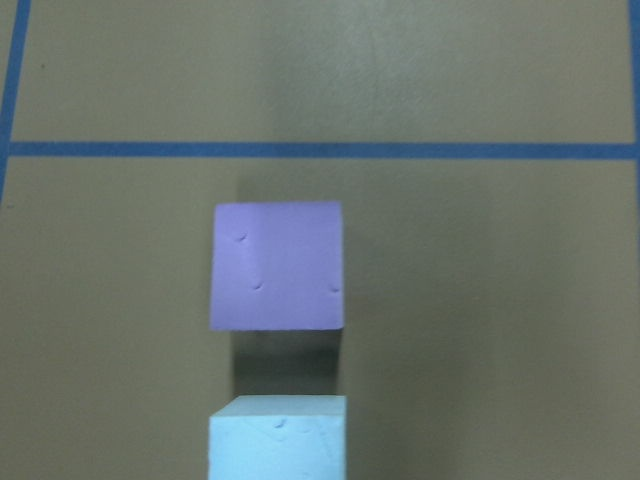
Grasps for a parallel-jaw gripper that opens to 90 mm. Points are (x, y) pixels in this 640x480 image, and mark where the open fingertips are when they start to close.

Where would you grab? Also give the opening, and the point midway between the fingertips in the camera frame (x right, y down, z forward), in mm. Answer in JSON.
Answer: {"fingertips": [[208, 270], [364, 269]], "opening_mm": 83, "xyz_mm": [-18, 17, 245]}

